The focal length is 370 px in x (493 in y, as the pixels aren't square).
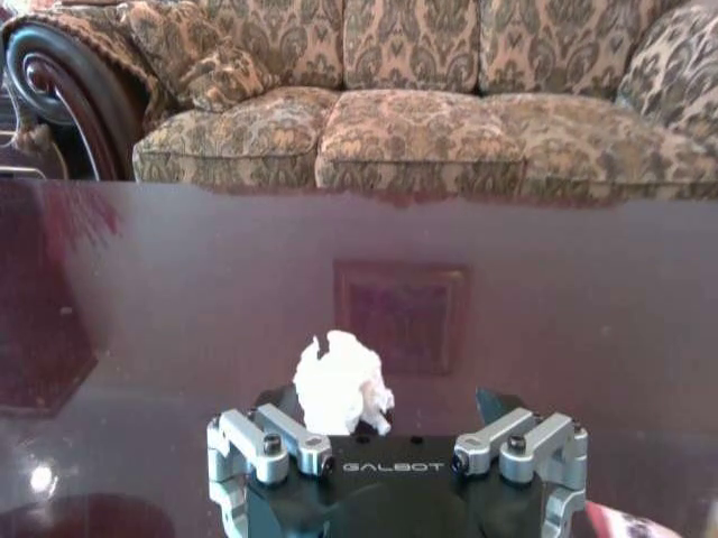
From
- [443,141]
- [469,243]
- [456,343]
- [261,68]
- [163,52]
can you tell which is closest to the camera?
[456,343]

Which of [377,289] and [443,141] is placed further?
[443,141]

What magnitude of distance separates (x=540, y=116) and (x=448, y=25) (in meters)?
0.47

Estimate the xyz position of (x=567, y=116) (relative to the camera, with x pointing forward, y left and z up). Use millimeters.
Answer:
(1139, -640, 372)

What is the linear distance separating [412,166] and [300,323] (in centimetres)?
63.3

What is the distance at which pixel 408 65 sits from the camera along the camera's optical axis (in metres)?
1.42

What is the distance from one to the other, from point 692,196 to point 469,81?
2.548ft

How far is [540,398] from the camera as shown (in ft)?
1.10

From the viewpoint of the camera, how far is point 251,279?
465mm

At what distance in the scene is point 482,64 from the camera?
141.1cm

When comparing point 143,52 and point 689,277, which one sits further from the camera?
point 143,52

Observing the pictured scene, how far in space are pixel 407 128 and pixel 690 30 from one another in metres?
0.99

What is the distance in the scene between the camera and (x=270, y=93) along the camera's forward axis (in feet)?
4.36

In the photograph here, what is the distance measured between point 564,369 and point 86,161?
141.6 centimetres

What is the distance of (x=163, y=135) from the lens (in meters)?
1.03

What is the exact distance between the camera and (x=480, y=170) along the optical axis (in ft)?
3.10

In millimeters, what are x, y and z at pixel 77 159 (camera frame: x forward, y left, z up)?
(1171, 919, 278)

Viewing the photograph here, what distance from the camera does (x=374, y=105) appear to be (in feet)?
3.97

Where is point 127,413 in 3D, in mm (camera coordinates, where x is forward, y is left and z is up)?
(322, 209, -92)

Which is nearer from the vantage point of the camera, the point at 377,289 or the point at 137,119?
the point at 377,289

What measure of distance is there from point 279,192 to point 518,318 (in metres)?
0.43

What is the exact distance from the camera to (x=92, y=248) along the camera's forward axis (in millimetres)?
516

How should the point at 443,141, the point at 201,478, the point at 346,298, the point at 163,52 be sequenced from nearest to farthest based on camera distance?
the point at 201,478
the point at 346,298
the point at 443,141
the point at 163,52
